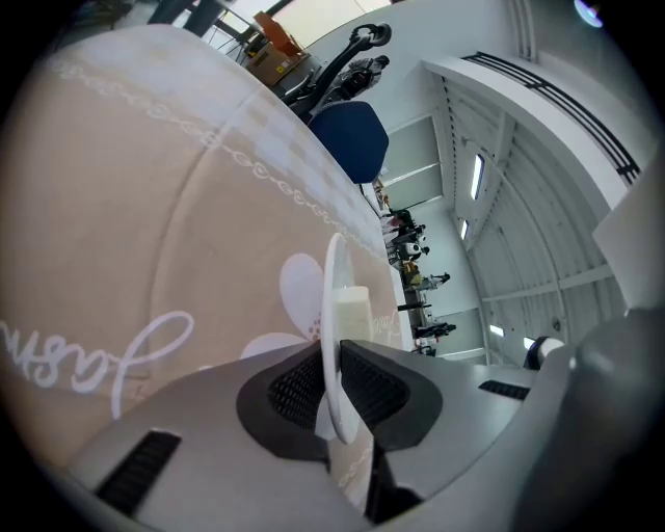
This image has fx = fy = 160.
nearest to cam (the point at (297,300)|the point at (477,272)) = point at (297,300)
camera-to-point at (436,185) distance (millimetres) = 4167
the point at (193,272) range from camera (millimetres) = 65
